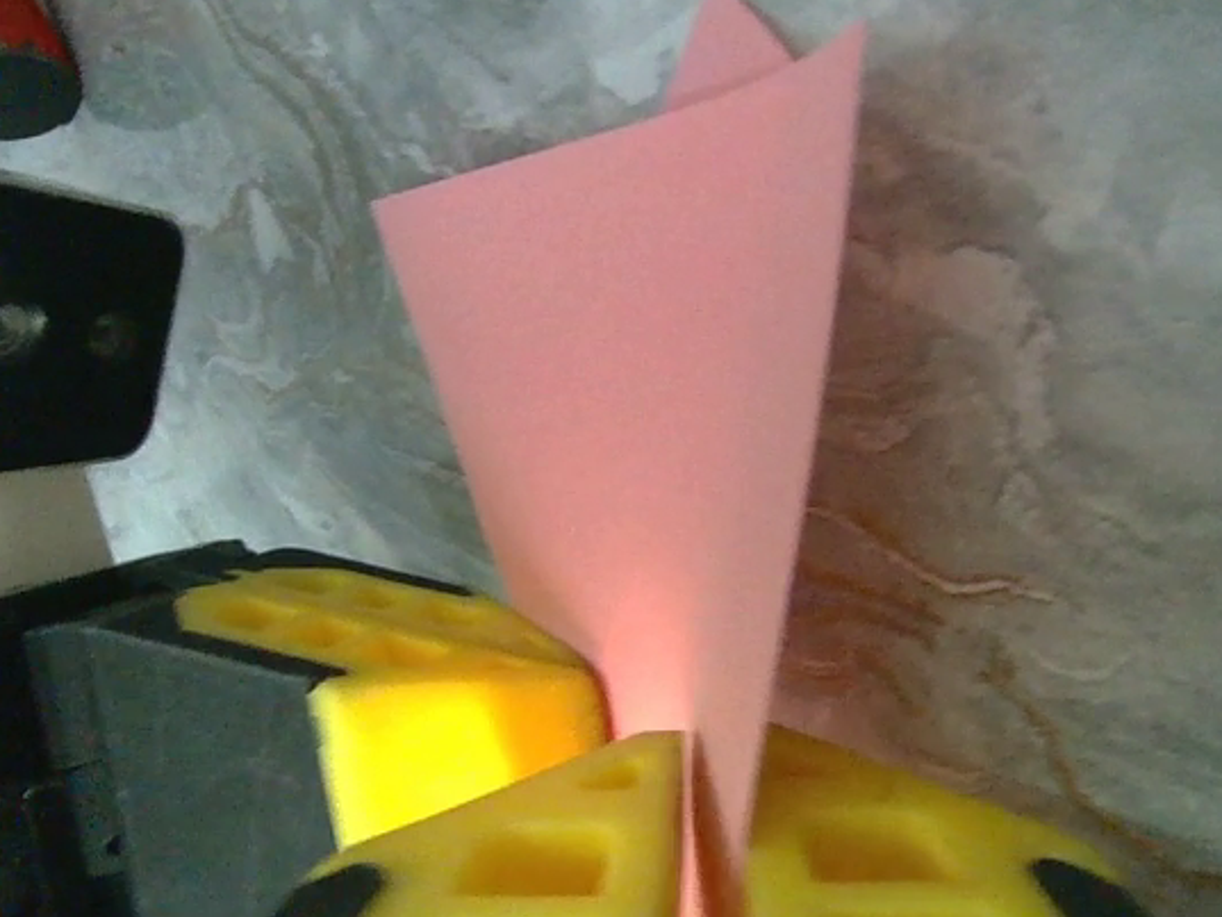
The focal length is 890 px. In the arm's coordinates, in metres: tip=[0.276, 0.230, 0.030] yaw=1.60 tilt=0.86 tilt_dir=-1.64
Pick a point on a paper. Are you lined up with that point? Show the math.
Paper: at (620, 292)
Spot straight below the gripper: (802, 706)
Gap right in the image ≈ -0.026 m
Gap up in the image ≈ 0.045 m
Image right, in the arm's axes = (cos(yaw), sin(yaw)) = (cos(1.60), sin(1.60)) = (-0.029, 1.000)
Image up, in the arm's axes = (-sin(yaw), cos(yaw)) = (-1.000, -0.029)
Move = gap right · image right + gap up · image up = -0.026 · (-0.029, 1.000) + 0.045 · (-1.000, -0.029) = (-0.044, -0.027) m
Goal = tip + move = (0.276, 0.230) + (-0.044, -0.027) = (0.232, 0.203) m
Distance to move = √((-0.044)² + (-0.027)²) = 0.052 m
Lined up (within 0.02 m)? 0.052 ≥ 0.02, so no
